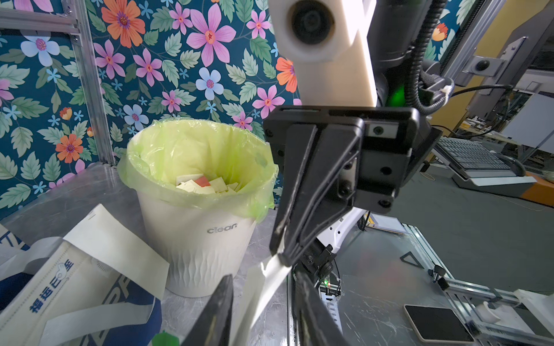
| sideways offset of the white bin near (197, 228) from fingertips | left by 11 centimetres |
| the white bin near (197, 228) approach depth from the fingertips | 17 centimetres |
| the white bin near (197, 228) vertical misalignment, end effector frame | down by 12 centimetres |
